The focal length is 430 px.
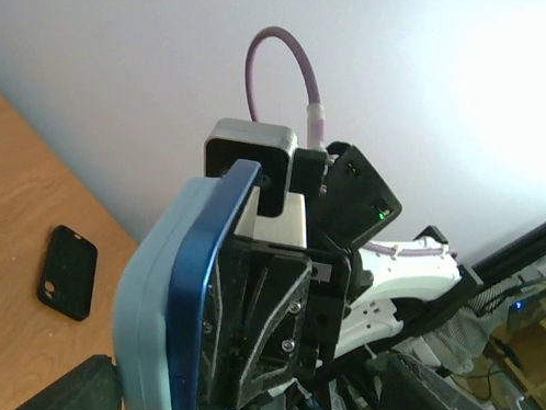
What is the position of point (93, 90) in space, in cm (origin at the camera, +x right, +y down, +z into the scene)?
(-32.6, -20.8, 76.7)

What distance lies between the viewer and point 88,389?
75 millimetres

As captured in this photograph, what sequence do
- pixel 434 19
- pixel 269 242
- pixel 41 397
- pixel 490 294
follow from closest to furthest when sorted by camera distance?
1. pixel 41 397
2. pixel 269 242
3. pixel 434 19
4. pixel 490 294

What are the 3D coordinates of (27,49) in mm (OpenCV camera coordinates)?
(-440, -279, 750)

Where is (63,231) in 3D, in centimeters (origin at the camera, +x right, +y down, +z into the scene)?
(-31.5, 4.0, 62.1)

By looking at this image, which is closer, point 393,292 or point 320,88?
point 393,292

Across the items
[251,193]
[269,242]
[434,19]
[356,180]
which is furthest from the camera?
[434,19]

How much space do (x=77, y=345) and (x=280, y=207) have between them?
426 millimetres

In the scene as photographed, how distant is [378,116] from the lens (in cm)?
77.0

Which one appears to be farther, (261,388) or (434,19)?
(434,19)

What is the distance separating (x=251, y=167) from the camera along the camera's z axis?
13.4 centimetres

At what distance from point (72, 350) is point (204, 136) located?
0.431m

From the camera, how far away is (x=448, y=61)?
0.740 metres

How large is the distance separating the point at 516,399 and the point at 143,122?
30.33 inches

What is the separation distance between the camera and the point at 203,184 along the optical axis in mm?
123

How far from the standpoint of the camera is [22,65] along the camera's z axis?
756mm

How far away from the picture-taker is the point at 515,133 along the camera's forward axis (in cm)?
76.9

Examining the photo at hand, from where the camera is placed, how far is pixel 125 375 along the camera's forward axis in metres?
0.088

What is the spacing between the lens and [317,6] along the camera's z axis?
2.375ft

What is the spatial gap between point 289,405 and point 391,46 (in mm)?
721

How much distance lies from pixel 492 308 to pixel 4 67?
0.987 metres

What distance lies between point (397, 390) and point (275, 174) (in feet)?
0.448

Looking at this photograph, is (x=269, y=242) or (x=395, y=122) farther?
(x=395, y=122)
